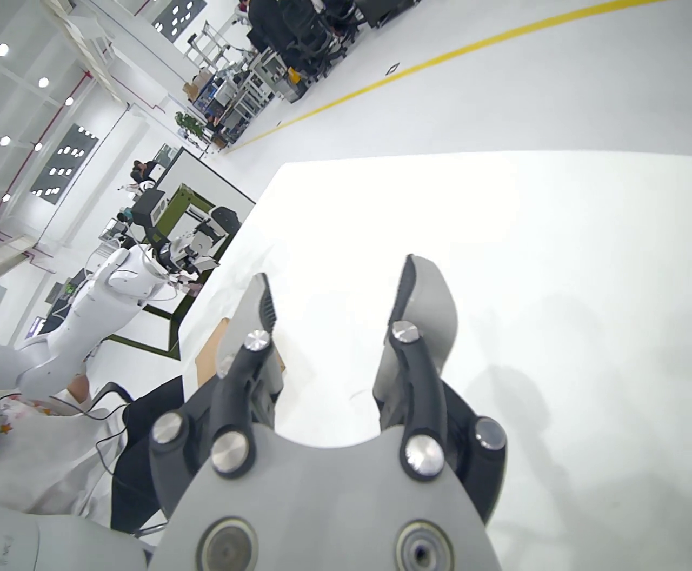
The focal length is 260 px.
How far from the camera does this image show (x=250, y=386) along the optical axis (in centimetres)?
7.1

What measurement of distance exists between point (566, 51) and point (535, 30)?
0.36 meters

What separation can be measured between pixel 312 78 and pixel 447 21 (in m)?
1.81

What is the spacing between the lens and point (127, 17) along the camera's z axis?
3922 mm

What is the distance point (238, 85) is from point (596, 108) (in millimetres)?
4889

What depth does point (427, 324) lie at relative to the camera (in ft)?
0.29

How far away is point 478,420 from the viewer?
65 millimetres

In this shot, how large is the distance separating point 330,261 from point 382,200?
120 millimetres

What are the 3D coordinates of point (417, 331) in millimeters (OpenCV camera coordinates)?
(26, 19, 84)

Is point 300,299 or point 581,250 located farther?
point 300,299

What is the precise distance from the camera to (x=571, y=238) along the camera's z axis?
0.615 feet

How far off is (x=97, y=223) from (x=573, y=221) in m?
7.28

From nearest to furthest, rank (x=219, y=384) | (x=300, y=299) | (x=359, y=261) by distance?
(x=219, y=384) → (x=359, y=261) → (x=300, y=299)

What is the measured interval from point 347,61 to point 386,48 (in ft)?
2.34

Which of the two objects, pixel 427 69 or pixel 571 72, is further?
pixel 427 69

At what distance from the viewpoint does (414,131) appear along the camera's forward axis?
1.55m

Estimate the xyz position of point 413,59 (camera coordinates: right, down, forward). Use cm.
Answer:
(63.1, -177.1, 203.9)

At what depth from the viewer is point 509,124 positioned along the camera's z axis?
3.552 ft

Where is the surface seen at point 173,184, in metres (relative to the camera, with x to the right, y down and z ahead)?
(-0.968, -0.516, 1.472)

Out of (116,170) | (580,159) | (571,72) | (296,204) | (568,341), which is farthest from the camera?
(116,170)

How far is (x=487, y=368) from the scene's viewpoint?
0.627ft

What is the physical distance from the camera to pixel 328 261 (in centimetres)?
39.8

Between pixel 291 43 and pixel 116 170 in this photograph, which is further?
pixel 116 170
